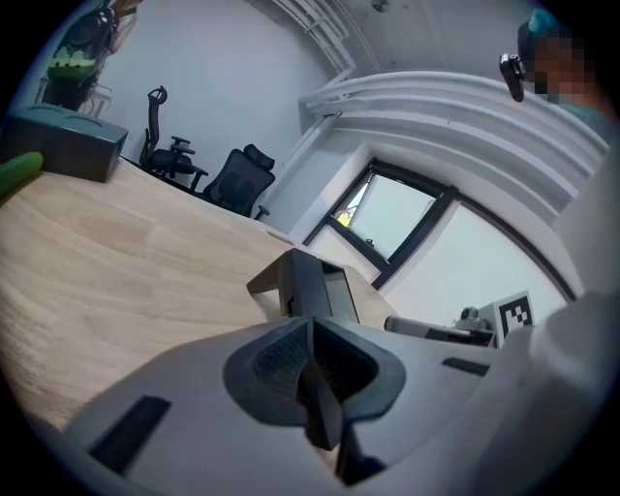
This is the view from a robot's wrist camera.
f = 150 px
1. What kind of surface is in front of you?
It is a light wood-grain tabletop.
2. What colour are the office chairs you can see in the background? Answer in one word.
Black
3. From where this photo was taken, how far away is point [416, 135]?
I'd say 89.6 centimeters.
4. I'd like to know the distance between point [324, 120] and point [368, 334].
Close to 210.1 centimeters.
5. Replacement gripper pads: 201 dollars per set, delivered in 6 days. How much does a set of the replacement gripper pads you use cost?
A set of replacement gripper pads costs 201 dollars.
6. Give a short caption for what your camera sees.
Gripper over a table in an office
7. What is the true 3D distance from the spot at pixel [305, 283] to point [182, 219]?
Somewhere around 23.8 centimeters.
